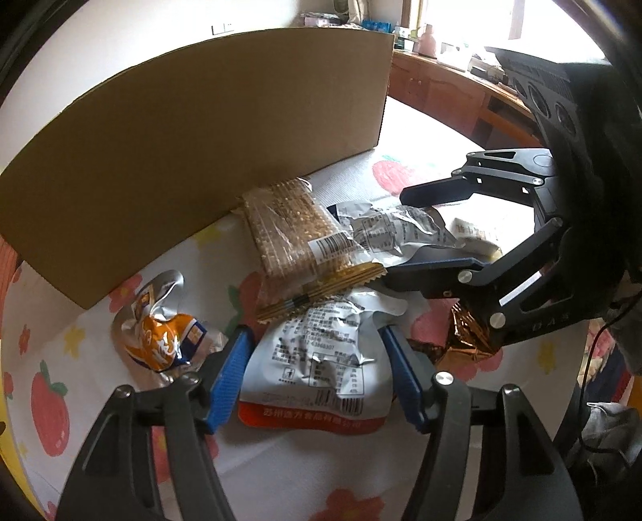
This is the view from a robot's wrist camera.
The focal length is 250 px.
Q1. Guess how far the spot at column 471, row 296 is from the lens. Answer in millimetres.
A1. 96 millimetres

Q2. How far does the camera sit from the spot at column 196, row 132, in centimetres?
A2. 10.8 centimetres

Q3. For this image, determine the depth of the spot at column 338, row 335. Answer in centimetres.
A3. 10.3 centimetres

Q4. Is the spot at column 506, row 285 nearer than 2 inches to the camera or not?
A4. nope

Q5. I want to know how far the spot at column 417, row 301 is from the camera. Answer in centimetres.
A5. 13.4 centimetres

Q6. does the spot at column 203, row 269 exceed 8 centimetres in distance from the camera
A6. yep

